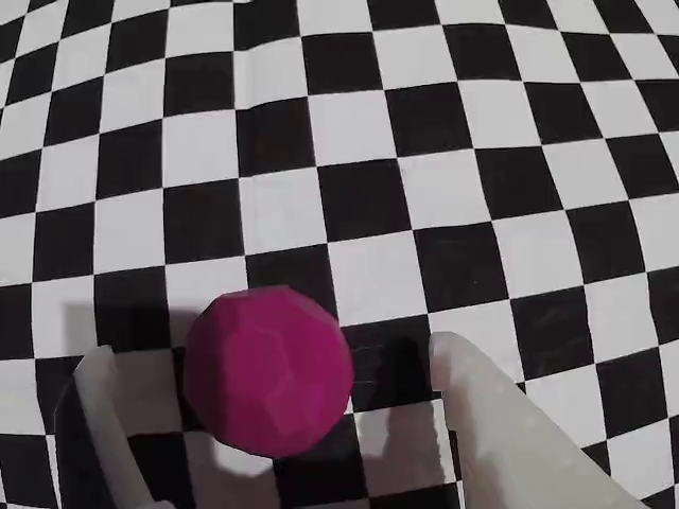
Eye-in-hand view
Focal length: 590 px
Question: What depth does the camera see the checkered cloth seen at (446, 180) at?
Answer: Close to 14.2 centimeters.

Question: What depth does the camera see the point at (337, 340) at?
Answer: Close to 10.7 centimeters.

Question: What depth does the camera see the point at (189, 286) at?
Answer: Close to 12.9 centimeters.

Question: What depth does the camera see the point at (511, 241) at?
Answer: Close to 13.8 centimeters.

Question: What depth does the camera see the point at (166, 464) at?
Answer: Close to 11.6 centimeters.

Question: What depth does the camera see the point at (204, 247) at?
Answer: Close to 13.2 centimeters.

